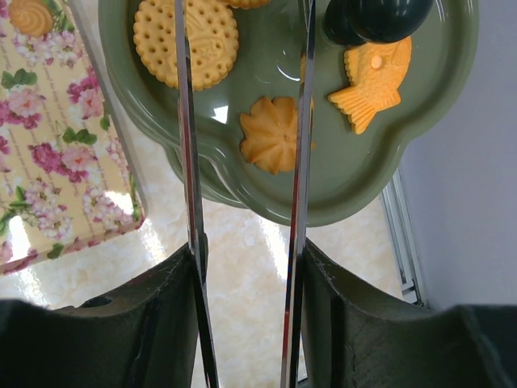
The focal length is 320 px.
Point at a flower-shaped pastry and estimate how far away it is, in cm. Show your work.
Location: (268, 145)
Opposite edges: (268, 98), (268, 171)
Size in the image = 171 - 98 = 73 px
Physical size ≈ 3.9 cm
Depth = focal length · physical size / size in the image = 320 · 3.9 / 73 = 17.1 cm
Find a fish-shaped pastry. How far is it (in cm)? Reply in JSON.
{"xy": [376, 68], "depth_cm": 17.0}
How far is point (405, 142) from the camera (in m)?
0.19
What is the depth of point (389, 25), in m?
0.11
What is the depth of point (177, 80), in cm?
14.9
